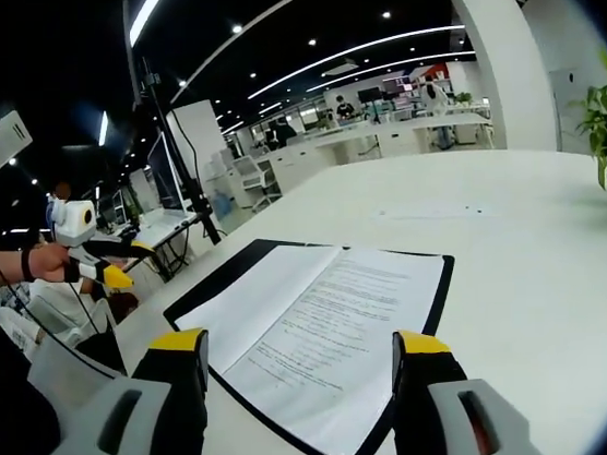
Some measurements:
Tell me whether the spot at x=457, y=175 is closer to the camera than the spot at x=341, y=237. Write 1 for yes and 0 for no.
0
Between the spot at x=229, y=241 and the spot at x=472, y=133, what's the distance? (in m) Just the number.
4.90
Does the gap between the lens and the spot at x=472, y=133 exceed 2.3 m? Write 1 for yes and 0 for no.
1
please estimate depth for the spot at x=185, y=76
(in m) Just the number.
3.10
